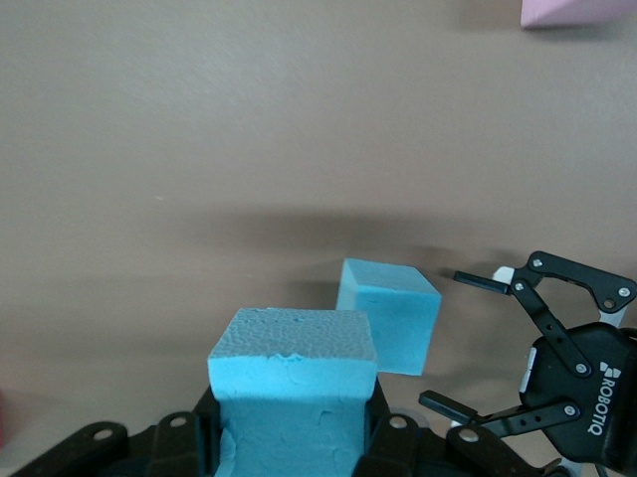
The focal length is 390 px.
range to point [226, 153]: 10.9in
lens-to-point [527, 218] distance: 12.3in
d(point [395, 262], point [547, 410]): 5.5in
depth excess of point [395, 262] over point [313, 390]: 7.3in
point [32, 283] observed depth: 11.2in
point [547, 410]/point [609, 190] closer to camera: point [547, 410]
